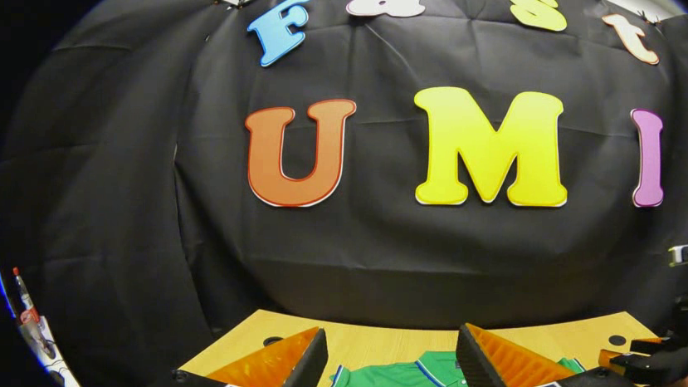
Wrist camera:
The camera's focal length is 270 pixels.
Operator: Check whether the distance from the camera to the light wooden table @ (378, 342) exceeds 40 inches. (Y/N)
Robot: N.
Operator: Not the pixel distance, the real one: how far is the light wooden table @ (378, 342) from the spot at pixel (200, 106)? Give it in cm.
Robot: About 87.3 centimetres, straight-line.
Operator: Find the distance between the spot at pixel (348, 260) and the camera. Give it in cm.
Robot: It's 58.5 centimetres away.
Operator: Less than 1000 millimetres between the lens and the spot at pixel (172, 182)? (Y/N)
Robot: Y.
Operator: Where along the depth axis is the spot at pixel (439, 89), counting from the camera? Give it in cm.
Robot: Its depth is about 52.1 centimetres.
